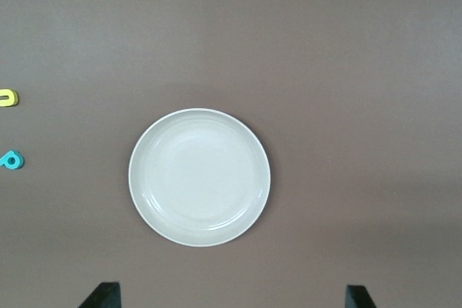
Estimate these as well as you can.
So how far away from us is the beige plate in this picture, in mm? Answer in JSON.
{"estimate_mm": 556}
Is the width of the beige plate above 450 mm? Answer in JSON.
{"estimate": false}
